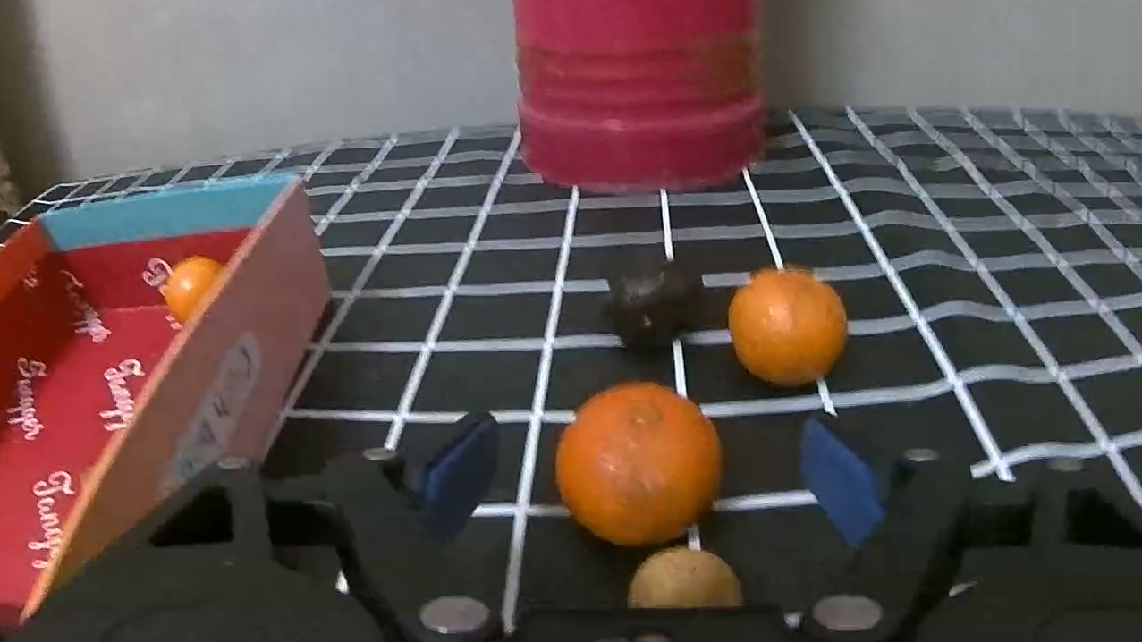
Exceeds 3 inches in width: the dark round fruit at (655, 301)? True or false?
False
Of the red box at (224, 367) and the dark round fruit at (655, 301), which sits deeper in the scene?
It's the dark round fruit.
Which one is more distant from the lens: the small tan fruit at (686, 578) or the large orange at (639, 462)?
The farther one is the large orange.
